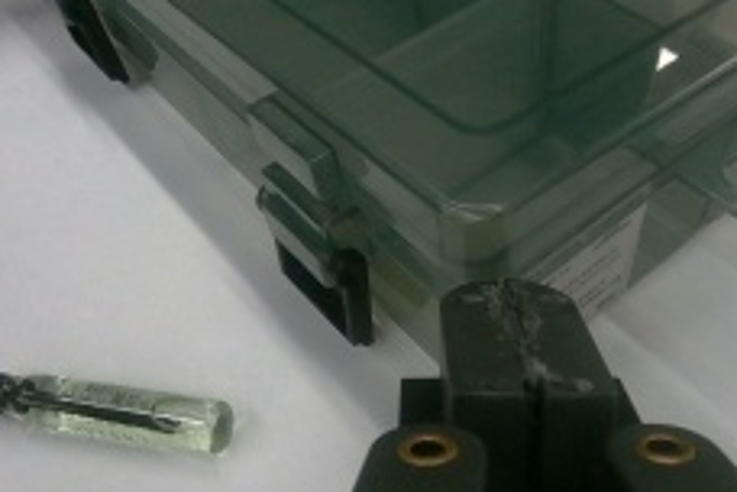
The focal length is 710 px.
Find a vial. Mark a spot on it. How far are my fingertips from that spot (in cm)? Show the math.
Where the fingertips would meet: at (506, 396), depth ≈ 11.2 cm
Vial: at (66, 406), depth ≈ 13.1 cm
Forward = object depth - fingertip depth = 13.1 - 11.2 = 1.9 cm
Right of the fingertips ≈ -8.1 cm
Down from the fingertips ≈ 0.3 cm
Straight-line distance = √(forward² + right² + down²) = √(1.9² + (-8.1)² + 0.3²) = 8.3 cm
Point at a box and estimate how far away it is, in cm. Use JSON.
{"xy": [683, 95], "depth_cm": 11.1}
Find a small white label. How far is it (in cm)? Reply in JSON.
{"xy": [593, 276], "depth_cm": 12.7}
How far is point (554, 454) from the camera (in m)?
0.08
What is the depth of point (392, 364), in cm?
14.0
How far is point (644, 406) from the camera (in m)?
0.13
